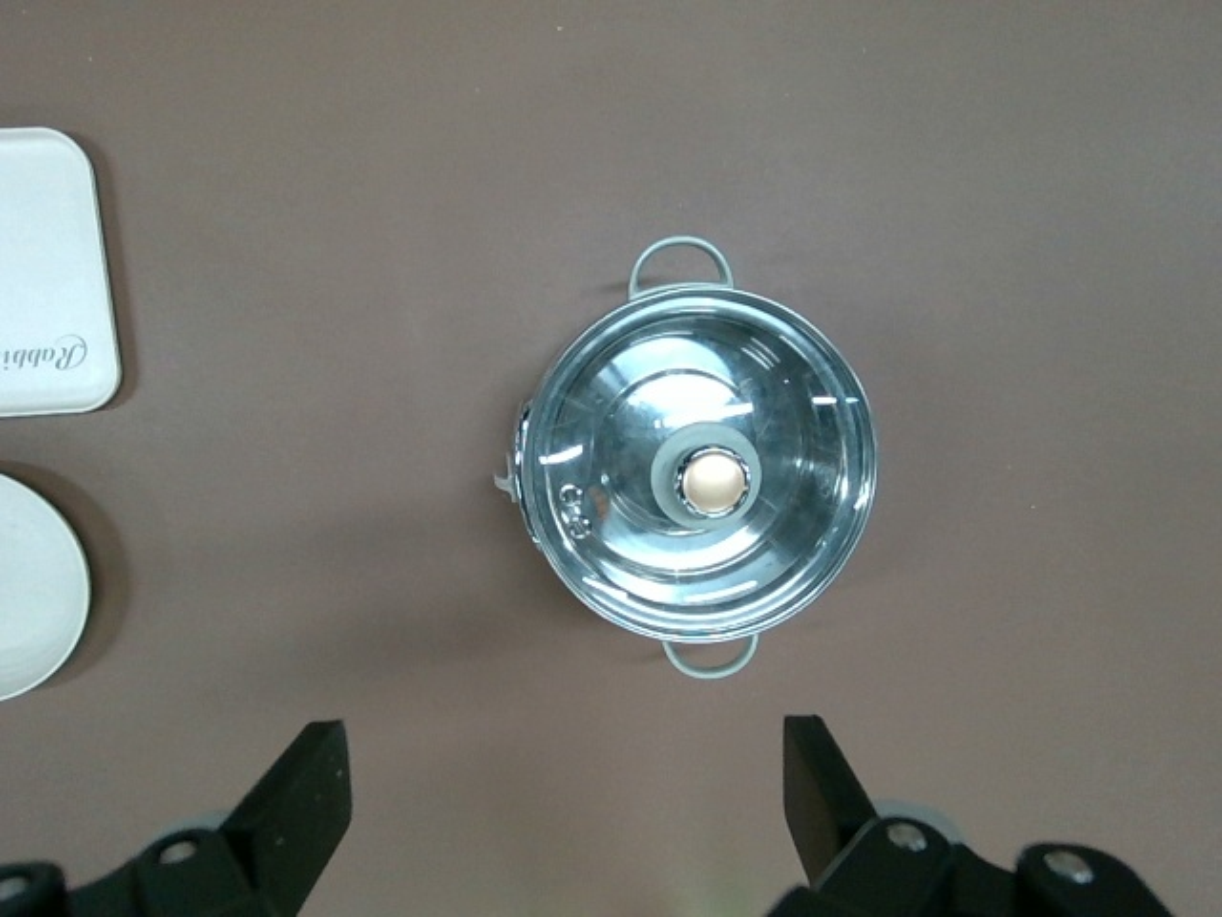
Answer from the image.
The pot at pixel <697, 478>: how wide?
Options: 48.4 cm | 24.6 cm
24.6 cm
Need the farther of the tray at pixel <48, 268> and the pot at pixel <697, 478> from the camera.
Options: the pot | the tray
the tray
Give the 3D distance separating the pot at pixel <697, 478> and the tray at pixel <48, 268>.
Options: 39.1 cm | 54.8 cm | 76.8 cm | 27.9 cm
54.8 cm
